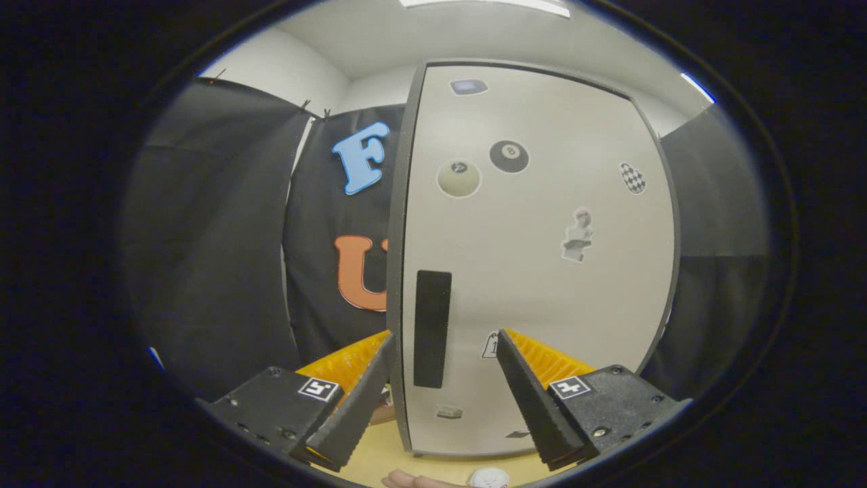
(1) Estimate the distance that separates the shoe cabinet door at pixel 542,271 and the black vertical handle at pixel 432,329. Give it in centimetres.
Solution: 13.6
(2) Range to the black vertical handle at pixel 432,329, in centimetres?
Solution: 22.9
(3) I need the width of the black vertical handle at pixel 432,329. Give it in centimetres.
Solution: 3.6
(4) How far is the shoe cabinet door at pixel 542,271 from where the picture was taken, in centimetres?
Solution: 21.2
